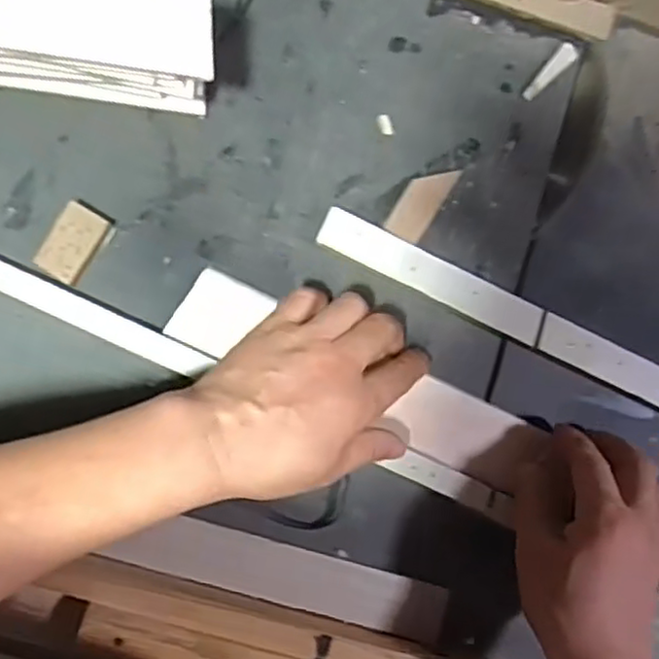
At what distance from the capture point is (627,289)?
50.4 centimetres

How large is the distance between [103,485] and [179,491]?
4.2cm

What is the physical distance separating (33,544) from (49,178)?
26.0 cm

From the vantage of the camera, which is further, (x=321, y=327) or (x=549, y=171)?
(x=549, y=171)

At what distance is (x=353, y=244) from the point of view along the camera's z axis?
0.467 metres

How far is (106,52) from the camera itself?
1.269 ft

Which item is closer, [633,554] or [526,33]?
[633,554]

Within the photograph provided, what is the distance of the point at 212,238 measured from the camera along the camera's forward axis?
47.2 cm

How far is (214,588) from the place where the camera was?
45.4cm

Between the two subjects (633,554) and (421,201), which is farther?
(421,201)

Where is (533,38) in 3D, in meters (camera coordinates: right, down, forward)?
(0.147, -0.209, 0.496)

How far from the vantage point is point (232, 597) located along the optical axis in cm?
45.2

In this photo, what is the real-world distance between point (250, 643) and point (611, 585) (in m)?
0.221

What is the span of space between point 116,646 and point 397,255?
11.91 inches

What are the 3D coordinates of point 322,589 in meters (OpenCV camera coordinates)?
(-0.005, 0.180, 0.478)

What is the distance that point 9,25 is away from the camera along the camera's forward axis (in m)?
0.394

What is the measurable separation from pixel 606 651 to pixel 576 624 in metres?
0.019

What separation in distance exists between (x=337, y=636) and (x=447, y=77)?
1.274ft

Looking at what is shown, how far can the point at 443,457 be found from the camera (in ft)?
1.561

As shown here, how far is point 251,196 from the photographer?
18.74 inches

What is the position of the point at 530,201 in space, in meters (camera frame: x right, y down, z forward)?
(0.144, -0.091, 0.493)
